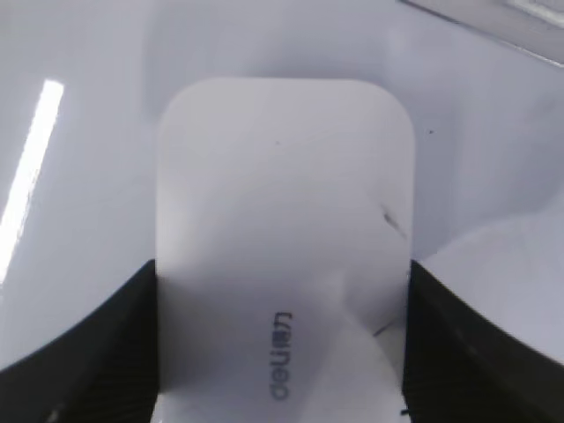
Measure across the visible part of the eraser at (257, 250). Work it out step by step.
Physical size ≈ 6.2 cm
Edges: (156, 250), (411, 250)
Size in the image = 411 − 156 = 255 px
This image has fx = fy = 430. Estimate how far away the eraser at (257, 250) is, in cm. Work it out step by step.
Distance = focal length × physical size ÷ size in the image = 430 × 6.2 ÷ 255 = 10.5 cm
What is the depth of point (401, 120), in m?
0.104
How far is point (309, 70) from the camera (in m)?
0.137
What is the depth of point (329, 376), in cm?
10.6
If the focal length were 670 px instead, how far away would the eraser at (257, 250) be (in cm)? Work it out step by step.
Distance = focal length × physical size ÷ size in the image = 670 × 6.2 ÷ 255 = 16.3 cm
